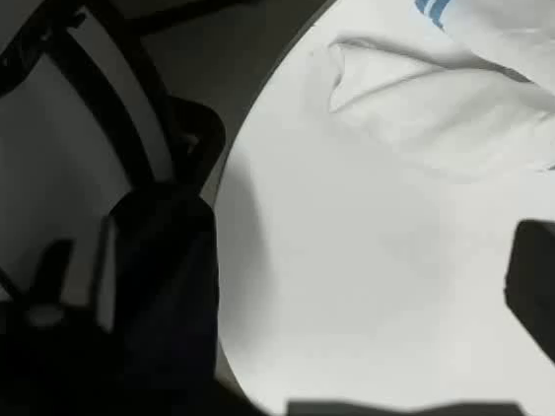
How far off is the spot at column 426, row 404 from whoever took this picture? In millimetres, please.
906 mm

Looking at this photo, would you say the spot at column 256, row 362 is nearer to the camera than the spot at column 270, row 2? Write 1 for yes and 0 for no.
1

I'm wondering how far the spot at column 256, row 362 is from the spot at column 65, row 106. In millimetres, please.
381 mm

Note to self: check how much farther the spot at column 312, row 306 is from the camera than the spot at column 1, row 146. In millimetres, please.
217 mm

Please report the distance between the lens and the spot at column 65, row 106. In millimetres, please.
810 mm

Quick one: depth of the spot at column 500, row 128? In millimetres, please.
619 mm

